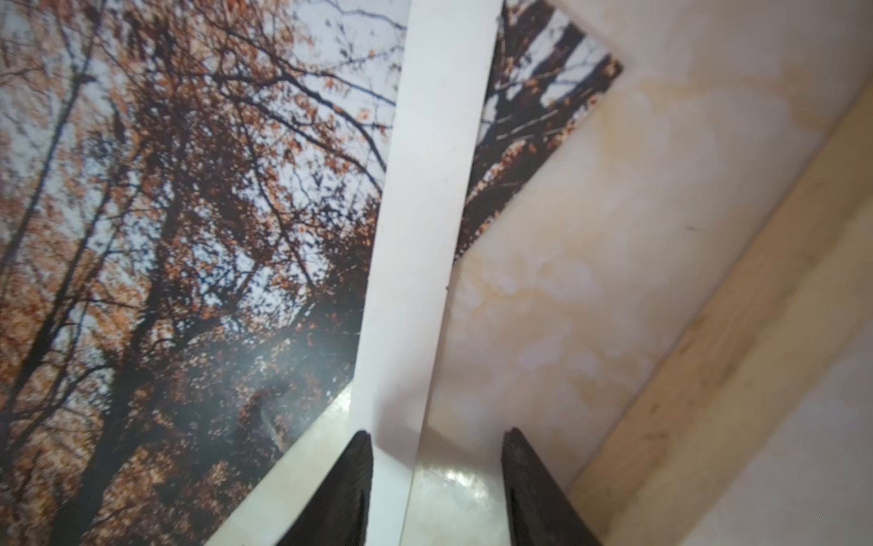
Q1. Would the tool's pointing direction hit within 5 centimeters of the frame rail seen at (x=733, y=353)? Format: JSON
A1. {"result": false}

